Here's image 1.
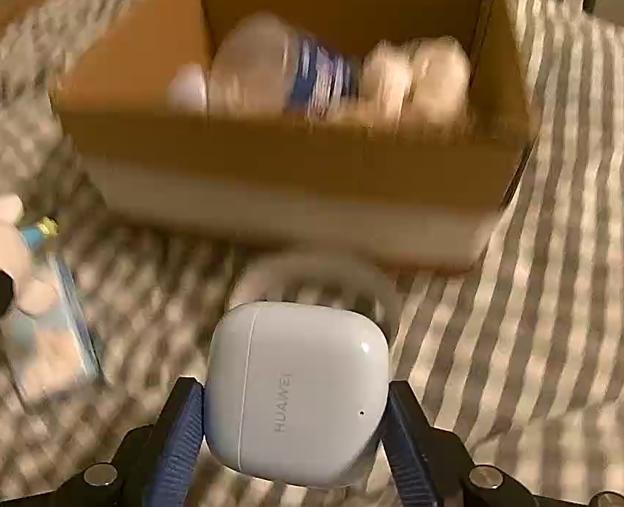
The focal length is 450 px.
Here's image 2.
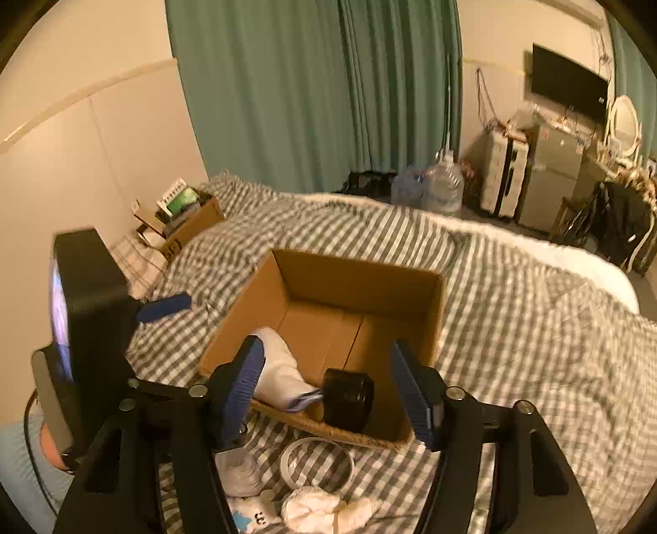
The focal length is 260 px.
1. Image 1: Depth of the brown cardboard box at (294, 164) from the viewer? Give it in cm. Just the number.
18.1
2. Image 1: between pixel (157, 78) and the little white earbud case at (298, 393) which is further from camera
pixel (157, 78)
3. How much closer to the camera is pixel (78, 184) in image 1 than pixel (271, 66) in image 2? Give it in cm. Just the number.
71.6
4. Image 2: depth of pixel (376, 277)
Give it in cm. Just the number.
29.4
